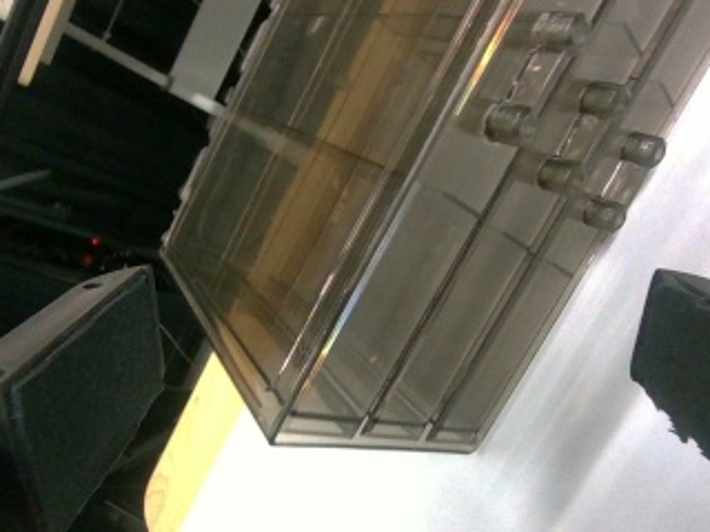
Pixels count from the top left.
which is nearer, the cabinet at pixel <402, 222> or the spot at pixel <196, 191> The cabinet at pixel <402, 222>.
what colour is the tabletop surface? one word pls White
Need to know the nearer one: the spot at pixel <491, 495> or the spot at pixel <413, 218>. The spot at pixel <413, 218>.
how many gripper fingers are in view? Two gripper fingers are in view.
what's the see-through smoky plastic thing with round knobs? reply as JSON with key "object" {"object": "drawer unit"}
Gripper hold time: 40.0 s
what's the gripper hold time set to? The gripper hold time is 40.0 s.
